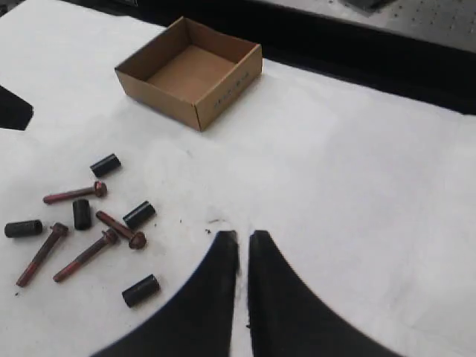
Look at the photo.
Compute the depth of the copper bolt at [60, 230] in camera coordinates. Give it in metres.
around 0.41 m
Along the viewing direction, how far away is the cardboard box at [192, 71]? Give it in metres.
around 0.58 m
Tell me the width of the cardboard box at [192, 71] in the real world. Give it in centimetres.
around 16 cm
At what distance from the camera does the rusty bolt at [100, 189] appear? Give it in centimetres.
around 44 cm
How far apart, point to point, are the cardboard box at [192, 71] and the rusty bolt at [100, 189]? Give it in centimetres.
around 24 cm
